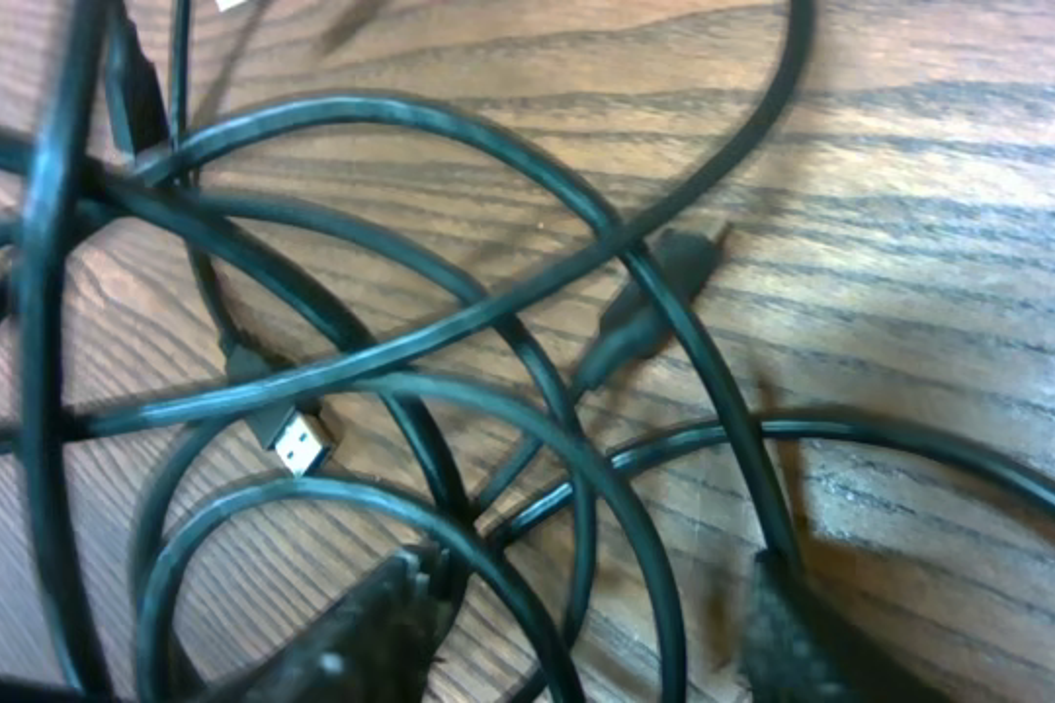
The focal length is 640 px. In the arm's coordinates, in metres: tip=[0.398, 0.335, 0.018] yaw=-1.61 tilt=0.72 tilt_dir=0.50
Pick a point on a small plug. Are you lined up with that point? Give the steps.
Small plug: at (633, 330)
Going straight down, the gripper lands at: (634, 566)
Gap right in the image: about -0.004 m
Gap up in the image: about 0.042 m
Image right, in the arm's axes = (cos(yaw), sin(yaw)) = (cos(-1.61), sin(-1.61)) = (-0.039, -0.999)
Image up, in the arm's axes = (-sin(yaw), cos(yaw)) = (0.999, -0.039)
Move = gap right * image right + gap up * image up = -0.004 * (-0.039, -0.999) + 0.042 * (0.999, -0.039) = (0.042, 0.002) m
Target = tip + move = (0.398, 0.335) + (0.042, 0.002) = (0.440, 0.337) m
Length of the move = sqrt(0.042^2 + 0.002^2) = 0.042 m
Lined up (within 0.02 m)? 0.042 >= 0.02, so no
